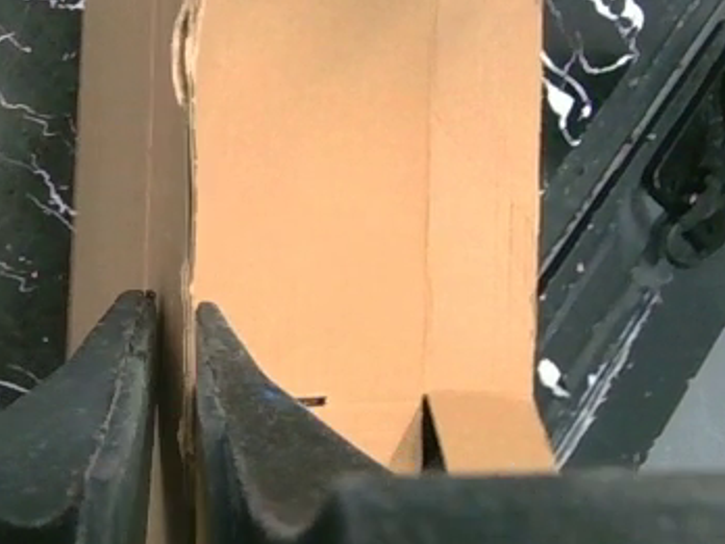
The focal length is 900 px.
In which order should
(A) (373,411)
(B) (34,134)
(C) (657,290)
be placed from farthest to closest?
(C) (657,290) → (A) (373,411) → (B) (34,134)

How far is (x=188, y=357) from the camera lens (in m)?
0.120

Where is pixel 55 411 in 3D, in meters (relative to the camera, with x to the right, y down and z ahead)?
(-0.032, 0.015, 0.090)

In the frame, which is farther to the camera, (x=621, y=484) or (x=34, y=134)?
(x=34, y=134)

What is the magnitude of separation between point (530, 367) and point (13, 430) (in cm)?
42.4

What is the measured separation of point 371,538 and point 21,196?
38.2 centimetres

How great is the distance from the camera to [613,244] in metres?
0.569

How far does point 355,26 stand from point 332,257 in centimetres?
11.5

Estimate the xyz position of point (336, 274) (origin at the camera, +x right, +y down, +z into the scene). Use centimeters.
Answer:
(-1.4, 0.1, 44.5)

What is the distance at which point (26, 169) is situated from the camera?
0.382 m

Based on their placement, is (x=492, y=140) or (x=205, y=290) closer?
(x=205, y=290)

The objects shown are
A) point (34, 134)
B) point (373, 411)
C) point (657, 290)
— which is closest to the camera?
point (34, 134)

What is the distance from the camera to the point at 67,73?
391mm

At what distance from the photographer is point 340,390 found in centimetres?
45.0

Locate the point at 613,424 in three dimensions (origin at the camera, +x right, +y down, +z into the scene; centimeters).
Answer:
(14.0, 8.6, 56.4)

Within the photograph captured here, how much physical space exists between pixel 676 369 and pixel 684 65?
18.7 centimetres

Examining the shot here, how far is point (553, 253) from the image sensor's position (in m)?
0.547

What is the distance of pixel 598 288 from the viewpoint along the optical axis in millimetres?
563

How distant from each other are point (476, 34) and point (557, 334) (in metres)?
0.179

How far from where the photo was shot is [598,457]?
0.558 m

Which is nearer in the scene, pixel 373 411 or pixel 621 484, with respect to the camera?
pixel 621 484

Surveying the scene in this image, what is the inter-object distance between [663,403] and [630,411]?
0.089ft

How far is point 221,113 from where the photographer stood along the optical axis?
414 millimetres
